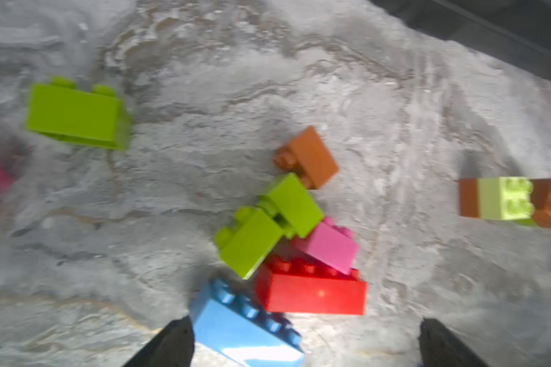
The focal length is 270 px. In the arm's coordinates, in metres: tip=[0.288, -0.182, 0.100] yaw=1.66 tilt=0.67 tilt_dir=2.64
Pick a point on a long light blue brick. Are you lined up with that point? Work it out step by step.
Long light blue brick: at (247, 330)
Going straight down, the gripper lands at: (258, 282)
Error right in the picture ≈ -0.008 m
Error up in the picture ≈ -0.020 m
Picture right, in the arm's axes = (cos(yaw), sin(yaw)) = (cos(1.66), sin(1.66)) = (-0.089, 0.996)
Picture up, in the arm's axes = (-sin(yaw), cos(yaw)) = (-0.996, -0.089)
Move = error right × picture right + error up × picture up = -0.008 × (-0.089, 0.996) + (-0.020) × (-0.996, -0.089) = (0.021, -0.006) m
Goal = tip + move = (0.288, -0.182) + (0.021, -0.006) = (0.309, -0.188) m
Distance to move = √(0.021² + (-0.006)²) = 0.022 m
Lined up (within 0.02 m)? 0.022 ≥ 0.02, so no
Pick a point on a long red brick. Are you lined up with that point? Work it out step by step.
Long red brick: at (312, 293)
Going straight down, the gripper lands at: (258, 282)
Error right in the picture ≈ 0.031 m
Error up in the picture ≈ -0.007 m
Picture right, in the arm's axes = (cos(yaw), sin(yaw)) = (cos(1.66), sin(1.66)) = (-0.089, 0.996)
Picture up, in the arm's axes = (-sin(yaw), cos(yaw)) = (-0.996, -0.089)
Move = error right × picture right + error up × picture up = 0.031 × (-0.089, 0.996) + (-0.007) × (-0.996, -0.089) = (0.004, 0.031) m
Goal = tip + move = (0.288, -0.182) + (0.004, 0.031) = (0.292, -0.151) m
Distance to move = √(0.004² + 0.031²) = 0.031 m
Lined up (within 0.02 m)? 0.031 ≥ 0.02, so no
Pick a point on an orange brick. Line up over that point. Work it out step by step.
Orange brick: at (308, 157)
Going straight down, the gripper lands at: (258, 282)
Error right in the picture ≈ 0.027 m
Error up in the picture ≈ 0.069 m
Picture right, in the arm's axes = (cos(yaw), sin(yaw)) = (cos(1.66), sin(1.66)) = (-0.089, 0.996)
Picture up, in the arm's axes = (-sin(yaw), cos(yaw)) = (-0.996, -0.089)
Move = error right × picture right + error up × picture up = 0.027 × (-0.089, 0.996) + 0.069 × (-0.996, -0.089) = (-0.071, 0.021) m
Goal = tip + move = (0.288, -0.182) + (-0.071, 0.021) = (0.217, -0.161) m
Distance to move = √((-0.071)² + 0.021²) = 0.074 m
Already lined up (within 0.02 m)? 0.074 ≥ 0.02, so no
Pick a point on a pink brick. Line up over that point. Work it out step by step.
Pink brick: at (330, 246)
Going straight down, the gripper lands at: (258, 282)
Error right in the picture ≈ 0.042 m
Error up in the picture ≈ 0.018 m
Picture right, in the arm's axes = (cos(yaw), sin(yaw)) = (cos(1.66), sin(1.66)) = (-0.089, 0.996)
Picture up, in the arm's axes = (-sin(yaw), cos(yaw)) = (-0.996, -0.089)
Move = error right × picture right + error up × picture up = 0.042 × (-0.089, 0.996) + 0.018 × (-0.996, -0.089) = (-0.022, 0.040) m
Goal = tip + move = (0.288, -0.182) + (-0.022, 0.040) = (0.266, -0.142) m
Distance to move = √((-0.022)² + 0.040²) = 0.046 m
Already lined up (within 0.02 m)? 0.046 ≥ 0.02, so no
